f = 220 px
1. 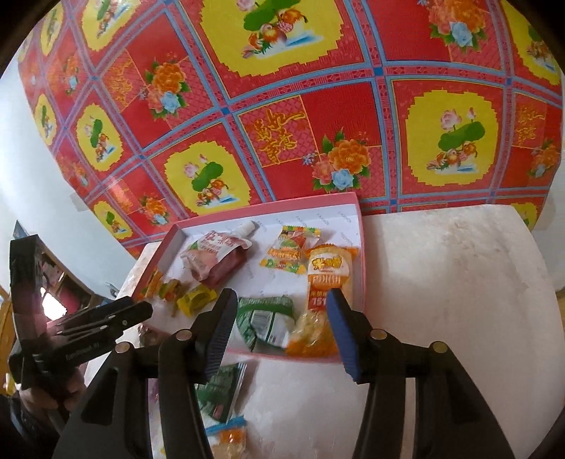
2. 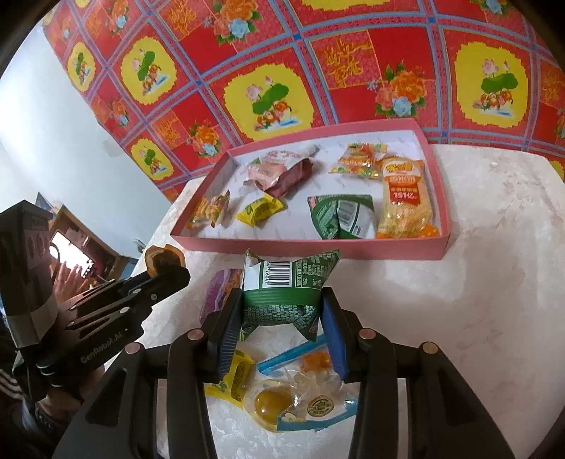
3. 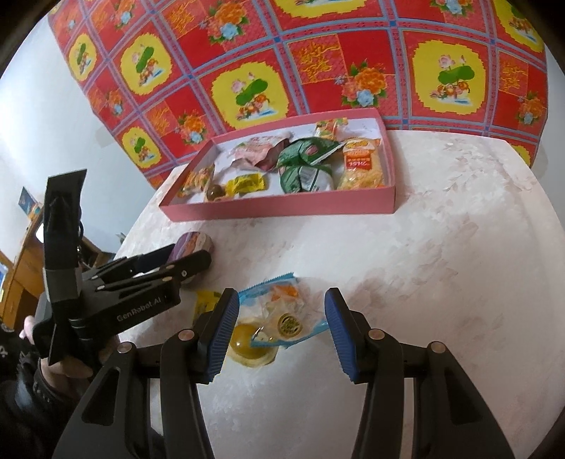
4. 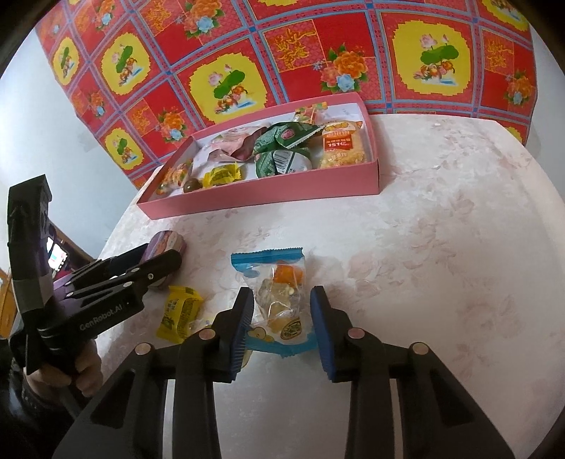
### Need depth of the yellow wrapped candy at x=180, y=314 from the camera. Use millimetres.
133 mm.

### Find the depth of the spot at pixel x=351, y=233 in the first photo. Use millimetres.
228 mm.

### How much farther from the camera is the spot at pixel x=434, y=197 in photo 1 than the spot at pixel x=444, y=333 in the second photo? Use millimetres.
107 mm.

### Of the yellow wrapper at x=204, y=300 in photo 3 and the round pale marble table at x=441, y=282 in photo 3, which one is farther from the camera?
The yellow wrapper.

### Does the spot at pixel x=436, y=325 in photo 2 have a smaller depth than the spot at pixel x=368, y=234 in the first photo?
Yep.

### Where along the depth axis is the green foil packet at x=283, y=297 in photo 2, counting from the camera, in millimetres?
104 mm.

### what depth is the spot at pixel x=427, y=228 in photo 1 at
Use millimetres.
197 mm.

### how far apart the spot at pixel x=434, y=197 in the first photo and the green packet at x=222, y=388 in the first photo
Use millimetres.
291 mm.

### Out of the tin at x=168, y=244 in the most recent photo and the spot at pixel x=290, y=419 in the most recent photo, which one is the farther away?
The tin at x=168, y=244 in the most recent photo.

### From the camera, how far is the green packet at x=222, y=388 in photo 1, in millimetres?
135 mm.

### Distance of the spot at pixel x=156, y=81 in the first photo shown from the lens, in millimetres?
160 mm.

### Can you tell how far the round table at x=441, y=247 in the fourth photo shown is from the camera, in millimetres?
117 mm.

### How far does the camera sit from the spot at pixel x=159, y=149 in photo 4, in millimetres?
360 mm.

